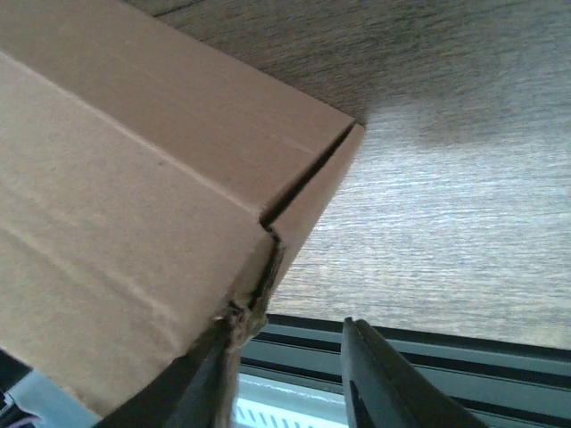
<question>What's the depth of pixel 452,276 in this frame?
A. 163 mm B. 228 mm</question>
<answer>A. 163 mm</answer>
<question>How much distance separates the camera from pixel 546,336?
A. 158 mm B. 233 mm</question>
<answer>A. 158 mm</answer>
<question>Pixel 272,97 and pixel 309,249: distance?
A. 85 mm B. 167 mm C. 331 mm</question>
<answer>A. 85 mm</answer>
<question>i need the depth for pixel 438,86
A. 128 mm B. 68 mm</question>
<answer>A. 128 mm</answer>
<question>Distance of pixel 272,97 from the lens?
A. 138 mm B. 64 mm</question>
<answer>A. 138 mm</answer>
<question>Between pixel 438,86 and pixel 452,276, what's the distance?
A. 154 mm B. 87 mm</question>
<answer>B. 87 mm</answer>
